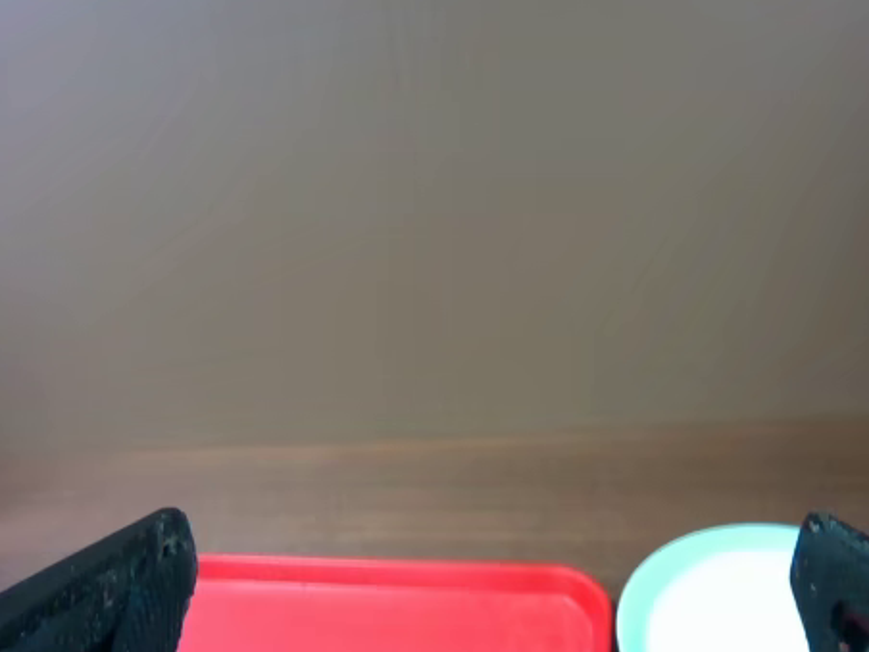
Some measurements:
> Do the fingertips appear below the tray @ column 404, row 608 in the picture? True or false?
false
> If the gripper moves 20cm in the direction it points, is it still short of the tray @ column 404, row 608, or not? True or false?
true
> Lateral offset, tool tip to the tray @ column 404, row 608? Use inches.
left 2.6in
